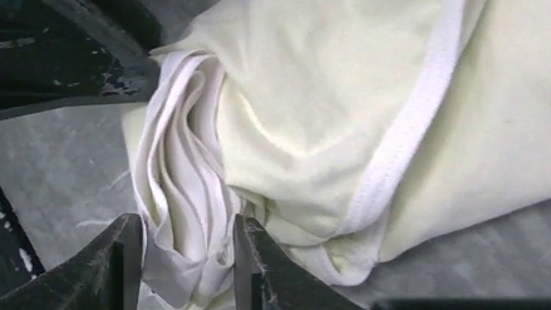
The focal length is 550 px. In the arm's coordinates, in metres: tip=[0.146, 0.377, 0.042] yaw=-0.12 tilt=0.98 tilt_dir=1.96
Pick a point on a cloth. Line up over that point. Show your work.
Cloth: pixel (456, 59)
Going straight down, the gripper lands at: (212, 223)
Error right in the picture ≈ 0.064 m
Error up in the picture ≈ 0.043 m
Picture right, in the arm's axes = (cos(yaw), sin(yaw)) = (cos(-0.12), sin(-0.12)) = (0.993, -0.120)
Picture up, in the arm's axes = (-sin(yaw), cos(yaw)) = (0.120, 0.993)
Move = error right × picture right + error up × picture up = 0.064 × (0.993, -0.120) + 0.043 × (0.120, 0.993) = (0.069, 0.035) m
New position = tip + move = (0.146, 0.377) + (0.069, 0.035) = (0.215, 0.412) m
Length of the move = √(0.069² + 0.035²) = 0.077 m
Lined up before moving (within 0.02 m)? 0.077 ≥ 0.02, so no
